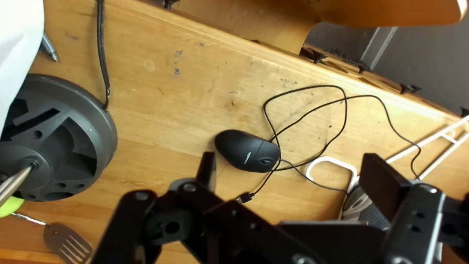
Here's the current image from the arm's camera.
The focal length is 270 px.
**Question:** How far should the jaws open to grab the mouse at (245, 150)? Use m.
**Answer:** I'd say 0.059 metres.

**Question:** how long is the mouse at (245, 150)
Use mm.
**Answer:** It measures roughly 105 millimetres.

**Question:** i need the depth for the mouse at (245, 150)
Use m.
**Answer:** Close to 0.407 metres.

